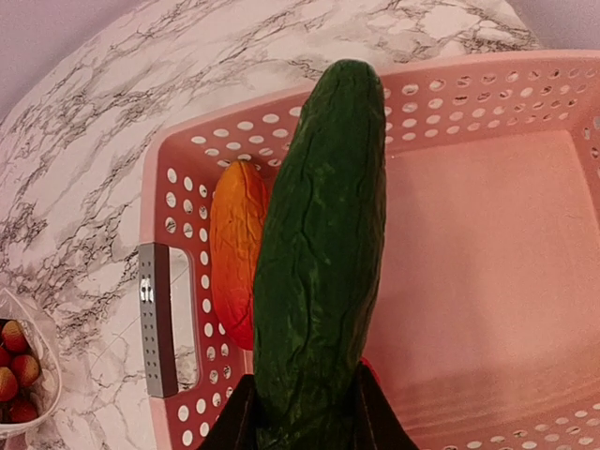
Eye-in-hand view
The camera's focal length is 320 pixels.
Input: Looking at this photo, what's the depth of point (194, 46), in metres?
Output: 0.304 metres
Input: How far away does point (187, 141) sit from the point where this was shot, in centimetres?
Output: 17.5 centimetres
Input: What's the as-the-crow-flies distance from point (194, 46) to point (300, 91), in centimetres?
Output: 22.9 centimetres
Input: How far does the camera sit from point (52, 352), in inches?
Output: 10.7 inches
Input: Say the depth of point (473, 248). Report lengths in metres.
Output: 0.181 metres
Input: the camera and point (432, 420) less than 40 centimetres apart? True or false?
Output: True
